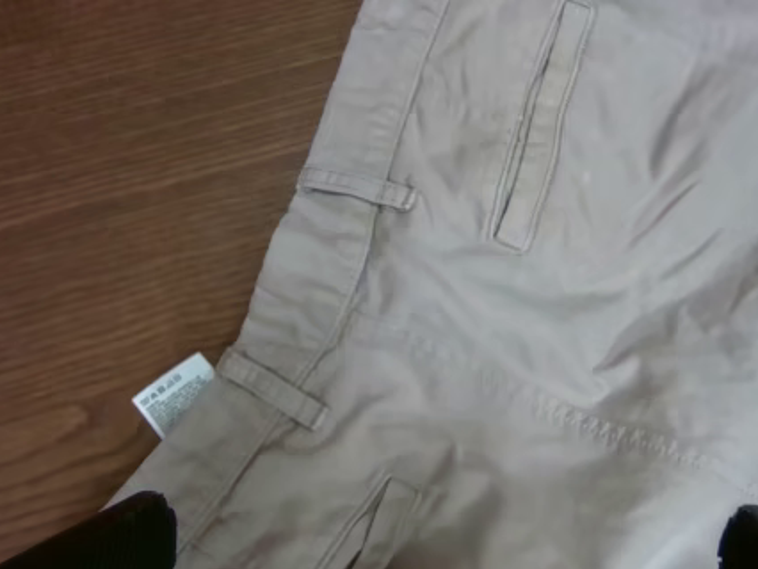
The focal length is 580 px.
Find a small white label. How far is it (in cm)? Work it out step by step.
Position in the image: (162, 400)
Edges: (147, 418), (211, 368)
Size in pixels = sqrt((211 - 147)^2 + (418 - 368)^2) = 81 px
Actual size ≈ 3.7 cm
Depth = focal length * actual size / size in pixels = 580 * 3.7 / 81 = 26.5 cm
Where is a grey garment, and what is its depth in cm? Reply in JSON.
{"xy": [634, 312], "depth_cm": 30.4}
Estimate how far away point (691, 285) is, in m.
0.310
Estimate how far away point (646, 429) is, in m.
0.300
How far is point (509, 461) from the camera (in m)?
0.289
